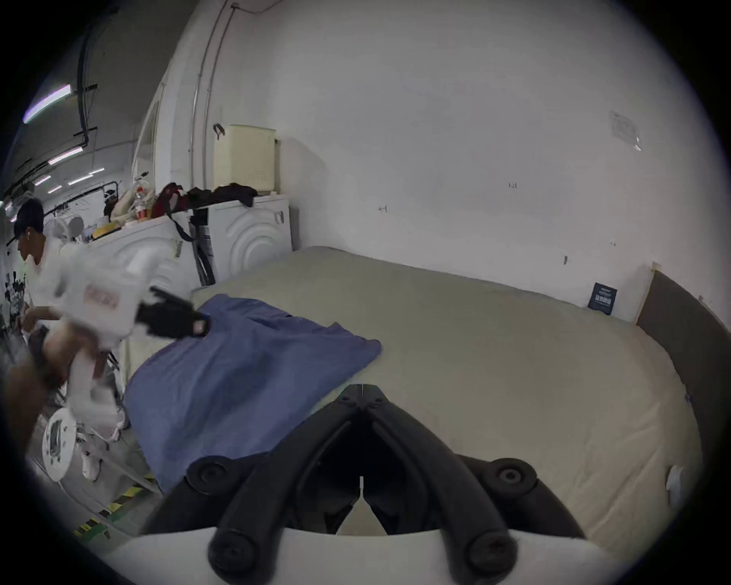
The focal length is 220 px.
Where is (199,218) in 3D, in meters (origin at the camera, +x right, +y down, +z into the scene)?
(-0.809, -0.364, 0.813)

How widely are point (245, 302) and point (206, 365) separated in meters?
0.285

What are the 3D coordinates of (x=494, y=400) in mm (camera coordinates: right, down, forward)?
(252, 211, 341)

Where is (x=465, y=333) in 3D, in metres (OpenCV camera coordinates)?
(0.271, 0.111, 0.545)

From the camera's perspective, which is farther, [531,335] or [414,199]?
[414,199]

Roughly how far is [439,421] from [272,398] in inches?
11.86

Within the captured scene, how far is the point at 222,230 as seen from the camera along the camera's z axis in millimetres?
889

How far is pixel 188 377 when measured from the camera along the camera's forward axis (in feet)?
1.156

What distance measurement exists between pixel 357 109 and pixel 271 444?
1450 mm

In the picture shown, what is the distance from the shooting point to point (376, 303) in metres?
0.687

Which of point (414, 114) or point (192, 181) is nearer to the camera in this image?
point (414, 114)

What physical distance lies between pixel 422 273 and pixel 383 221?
0.396 metres

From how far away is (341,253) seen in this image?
119.7cm

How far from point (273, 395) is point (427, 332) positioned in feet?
1.309

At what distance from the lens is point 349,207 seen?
3.983ft

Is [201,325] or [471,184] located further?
[471,184]

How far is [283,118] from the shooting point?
3.840ft

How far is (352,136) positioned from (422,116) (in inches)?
16.16

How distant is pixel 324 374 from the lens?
15.93 inches

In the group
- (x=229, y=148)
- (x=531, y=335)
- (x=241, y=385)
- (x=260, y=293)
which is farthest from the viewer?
(x=229, y=148)

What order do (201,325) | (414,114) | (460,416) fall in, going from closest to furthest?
(201,325), (460,416), (414,114)

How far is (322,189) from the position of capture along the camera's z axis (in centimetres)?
125.2

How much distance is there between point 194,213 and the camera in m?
0.766
